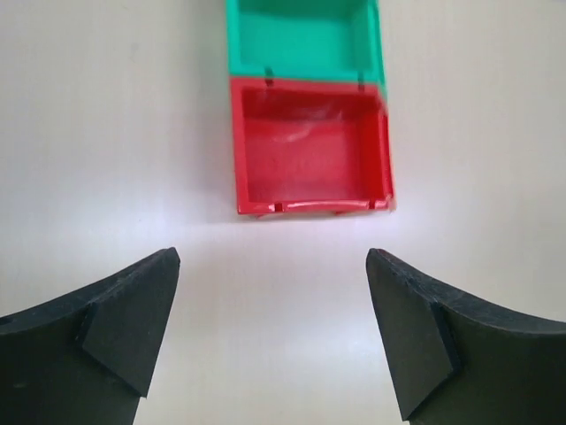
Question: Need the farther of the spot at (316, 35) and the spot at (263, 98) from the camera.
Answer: the spot at (316, 35)

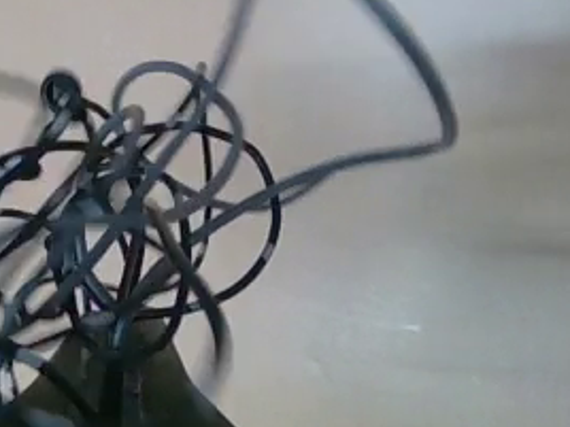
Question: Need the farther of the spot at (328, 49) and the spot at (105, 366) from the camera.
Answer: the spot at (328, 49)

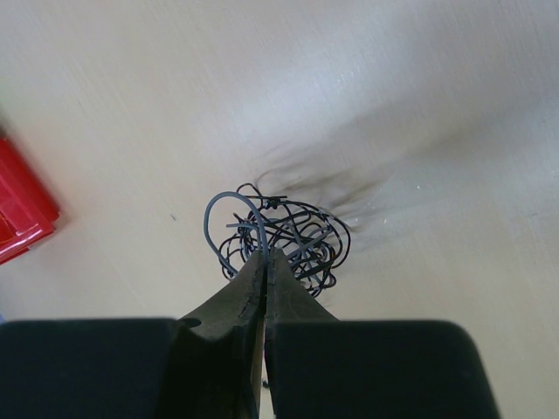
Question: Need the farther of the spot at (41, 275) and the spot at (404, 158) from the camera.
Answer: the spot at (41, 275)

